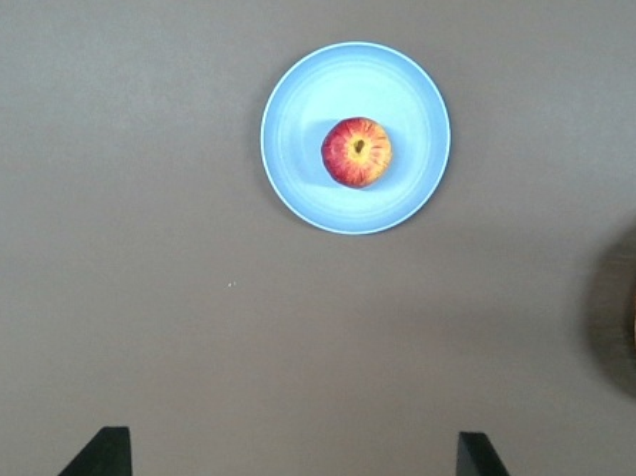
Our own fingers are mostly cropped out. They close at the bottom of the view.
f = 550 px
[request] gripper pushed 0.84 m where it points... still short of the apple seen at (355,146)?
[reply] no
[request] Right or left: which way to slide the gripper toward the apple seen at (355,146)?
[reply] right
